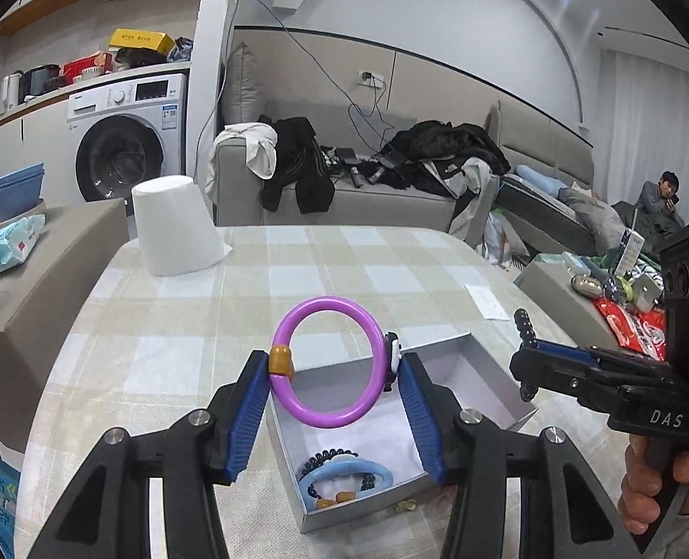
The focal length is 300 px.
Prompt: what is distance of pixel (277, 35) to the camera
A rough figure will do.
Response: I'd estimate 1.3m.

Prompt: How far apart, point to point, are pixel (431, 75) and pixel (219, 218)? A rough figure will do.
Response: The distance is about 1.7m.

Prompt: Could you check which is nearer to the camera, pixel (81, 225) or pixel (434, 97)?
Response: The nearer one is pixel (81, 225).

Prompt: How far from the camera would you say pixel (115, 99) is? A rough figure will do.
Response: 0.8m, roughly.

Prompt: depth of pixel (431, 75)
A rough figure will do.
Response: 1.7m from the camera.

